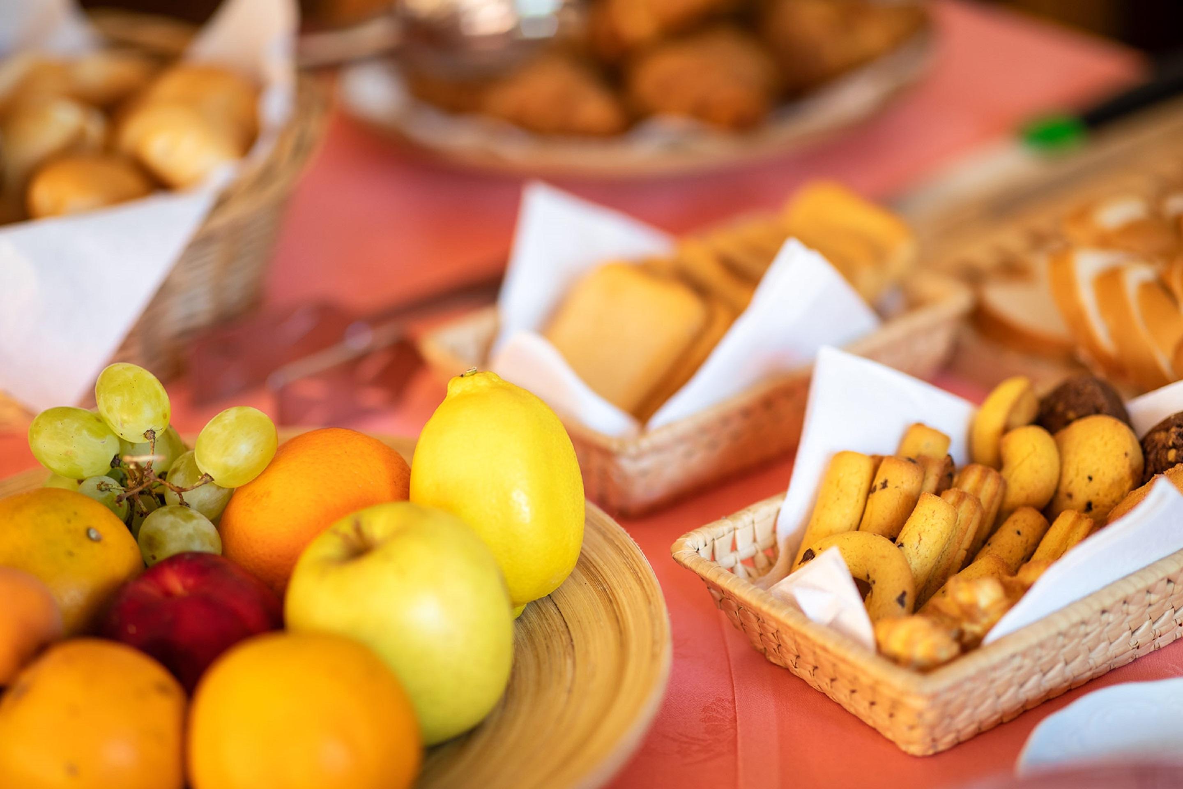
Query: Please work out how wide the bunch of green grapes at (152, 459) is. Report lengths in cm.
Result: Something like 8 cm.
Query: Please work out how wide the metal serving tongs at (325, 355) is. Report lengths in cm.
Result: Something like 6 cm.
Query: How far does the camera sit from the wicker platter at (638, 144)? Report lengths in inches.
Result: The camera is 37 in from the wicker platter at (638, 144).
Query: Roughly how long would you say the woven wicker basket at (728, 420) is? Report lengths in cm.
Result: Roughly 22 cm.
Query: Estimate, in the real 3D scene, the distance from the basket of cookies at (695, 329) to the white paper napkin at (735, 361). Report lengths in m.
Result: approx 0.03 m
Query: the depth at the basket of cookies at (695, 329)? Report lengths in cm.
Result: The depth is 73 cm.
